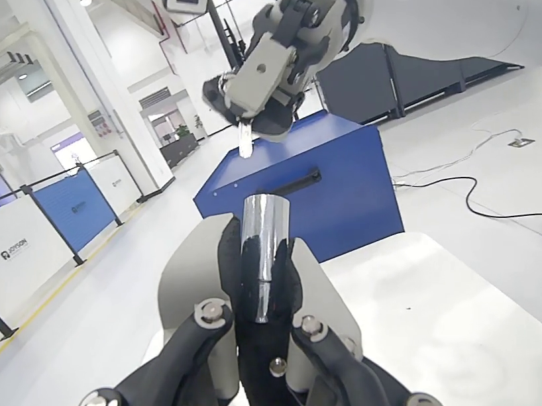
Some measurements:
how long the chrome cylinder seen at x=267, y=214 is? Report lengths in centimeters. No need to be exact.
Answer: It comes to about 5 cm.
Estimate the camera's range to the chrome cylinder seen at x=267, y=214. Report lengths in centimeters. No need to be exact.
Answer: 13 cm from the camera.
